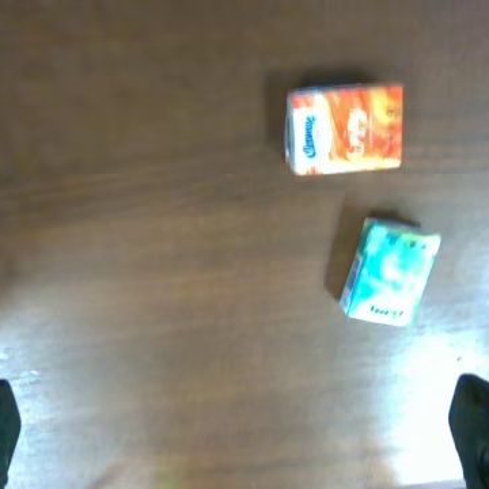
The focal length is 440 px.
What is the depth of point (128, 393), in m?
0.375
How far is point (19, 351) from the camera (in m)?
0.358
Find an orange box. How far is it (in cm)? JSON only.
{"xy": [342, 131], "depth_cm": 29.6}
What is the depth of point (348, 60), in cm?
30.7
